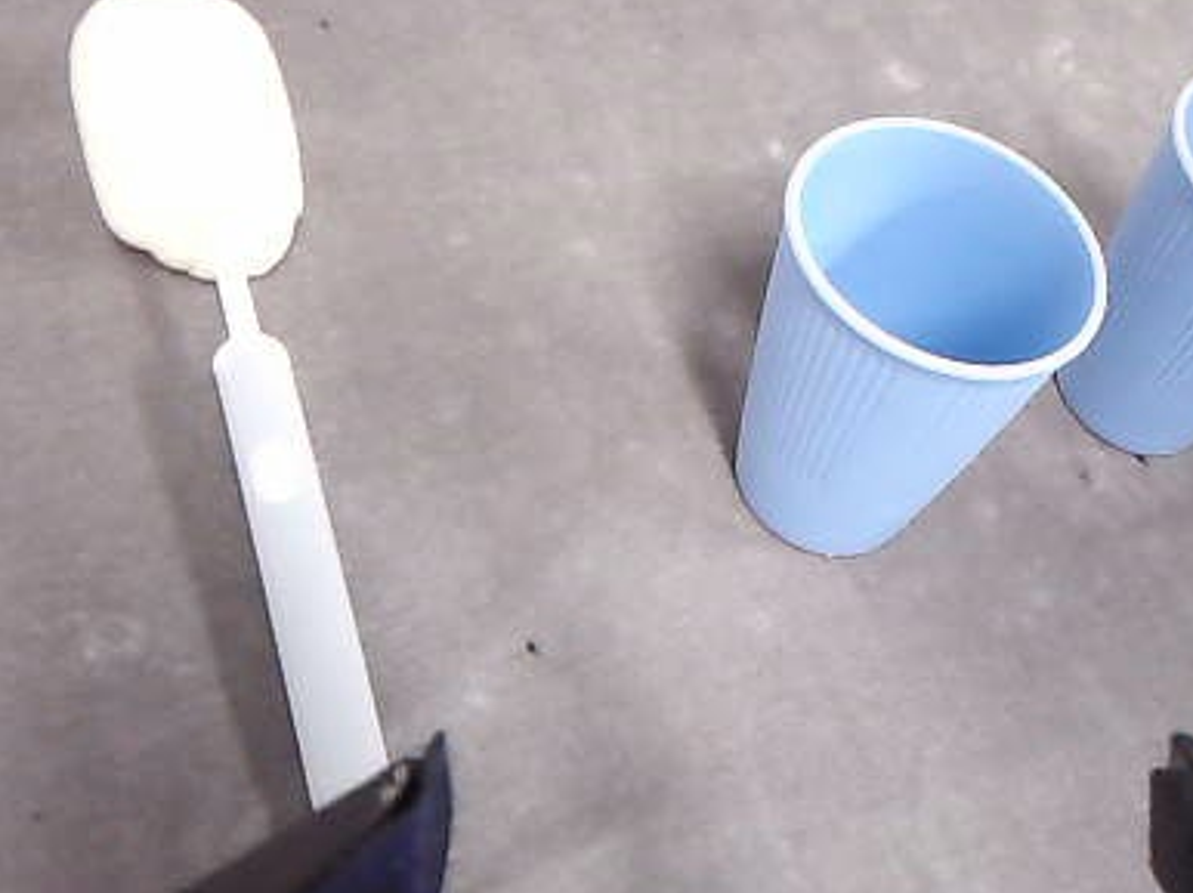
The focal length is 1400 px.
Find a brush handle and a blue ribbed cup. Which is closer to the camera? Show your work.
Brush handle: pixel (319, 644), depth ≈ 33.7 cm
Blue ribbed cup: pixel (938, 279), depth ≈ 39.9 cm
Comparison: 33.7 < 39.9
Closer to the camera: brush handle
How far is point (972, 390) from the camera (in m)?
0.328
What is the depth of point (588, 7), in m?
0.520
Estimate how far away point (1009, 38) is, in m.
0.583
